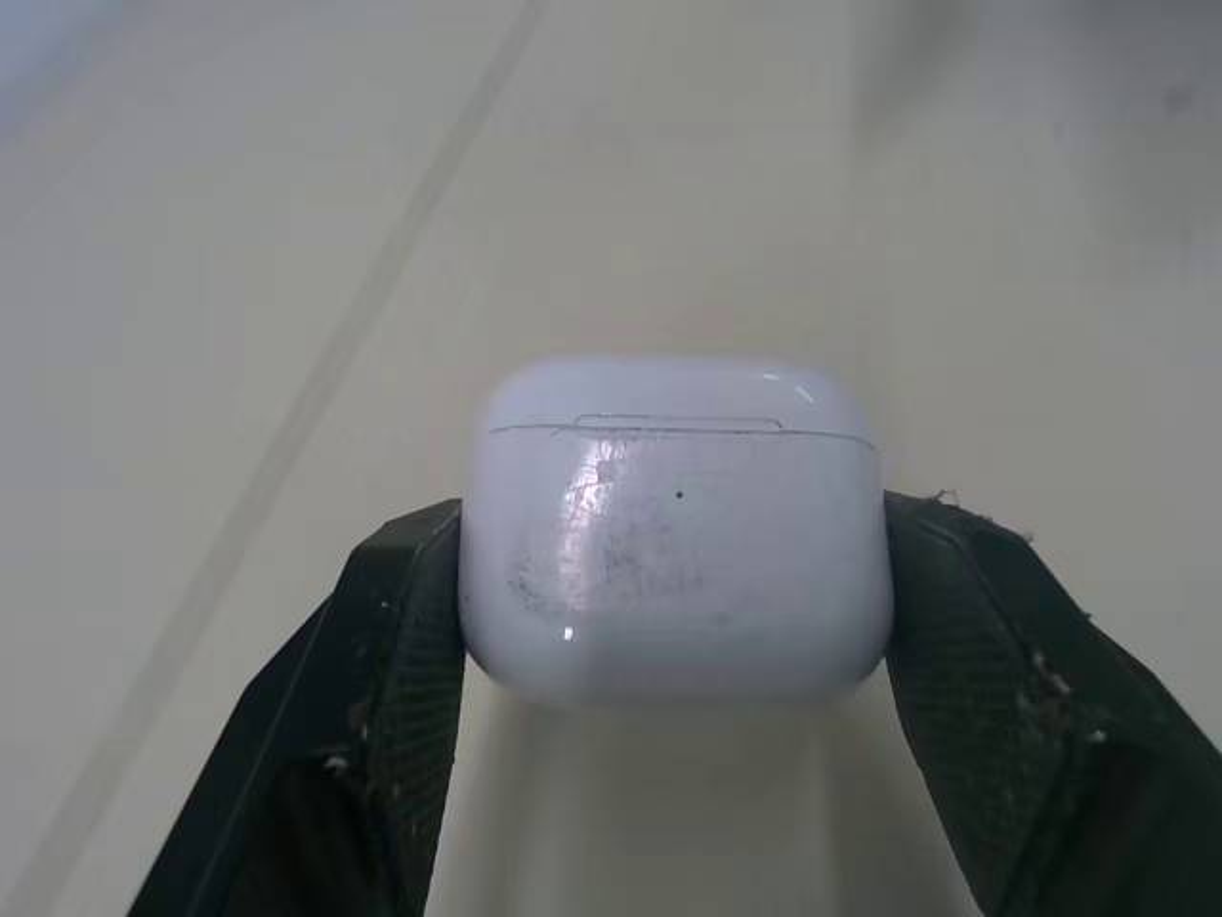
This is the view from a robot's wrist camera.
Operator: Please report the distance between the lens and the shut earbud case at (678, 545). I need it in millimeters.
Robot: 77
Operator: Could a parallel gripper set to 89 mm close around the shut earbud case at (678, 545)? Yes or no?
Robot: yes
